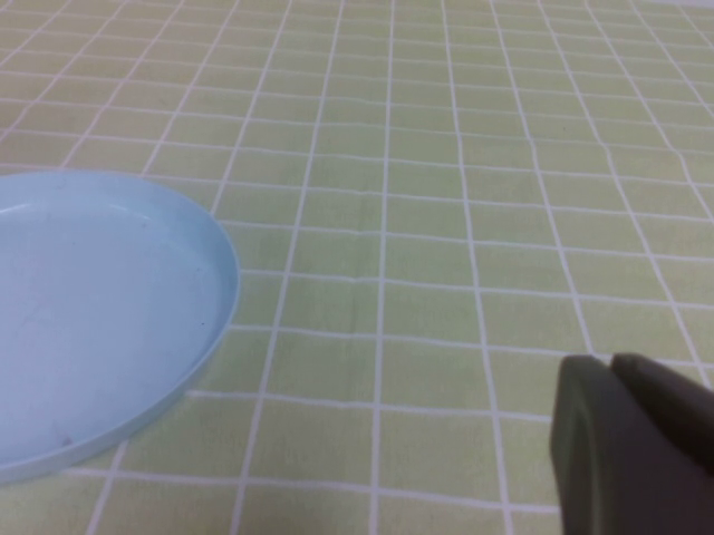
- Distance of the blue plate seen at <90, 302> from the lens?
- approx. 32.8 centimeters
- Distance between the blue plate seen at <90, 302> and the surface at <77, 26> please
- approx. 33.7 centimeters
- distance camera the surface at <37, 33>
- approx. 54.6 centimeters
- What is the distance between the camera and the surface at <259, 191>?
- approx. 40.8 centimeters
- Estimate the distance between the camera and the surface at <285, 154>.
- approx. 44.0 centimeters
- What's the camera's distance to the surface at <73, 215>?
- approx. 37.6 centimeters
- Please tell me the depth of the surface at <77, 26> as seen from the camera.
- approx. 56.2 centimeters
